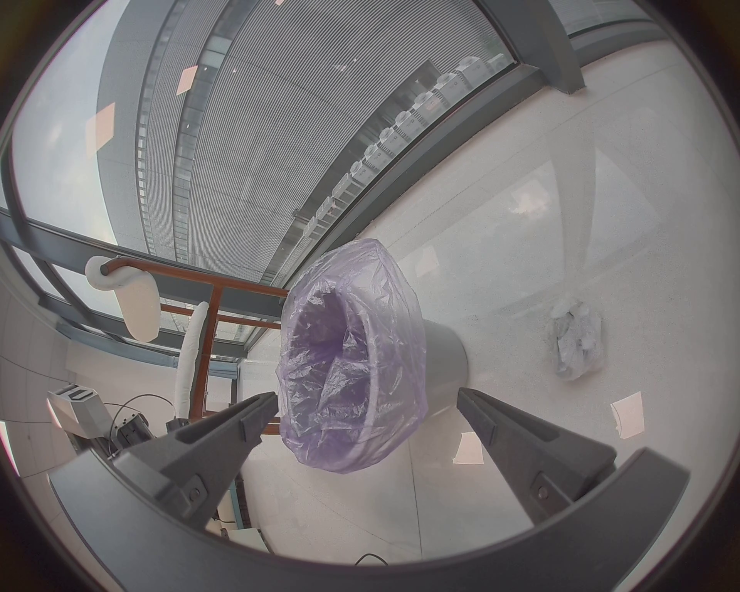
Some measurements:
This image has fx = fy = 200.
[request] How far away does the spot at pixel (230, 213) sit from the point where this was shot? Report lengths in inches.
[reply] Roughly 24.0 in.
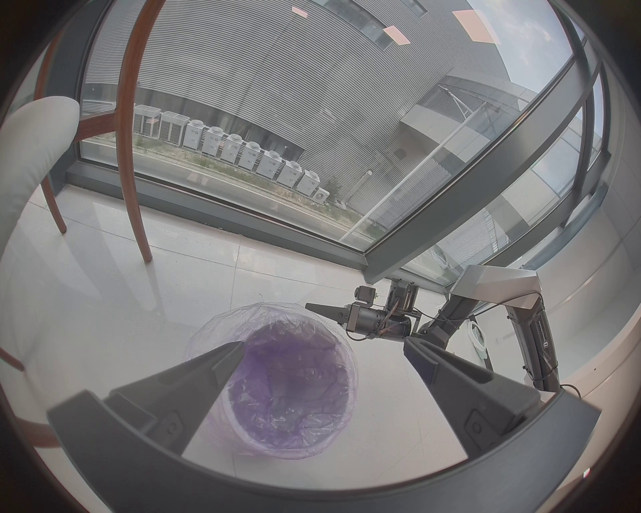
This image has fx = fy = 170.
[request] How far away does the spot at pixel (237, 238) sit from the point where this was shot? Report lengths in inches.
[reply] Roughly 22.4 in.
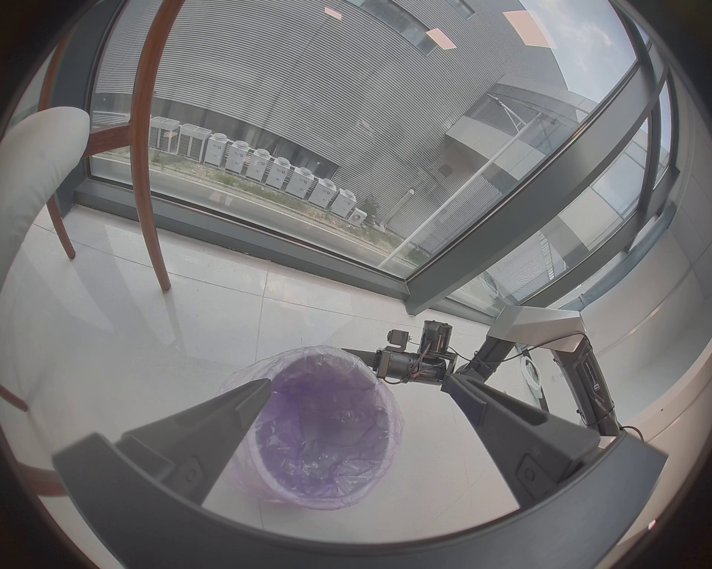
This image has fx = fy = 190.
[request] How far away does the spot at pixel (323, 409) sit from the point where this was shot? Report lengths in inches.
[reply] Roughly 13.4 in.
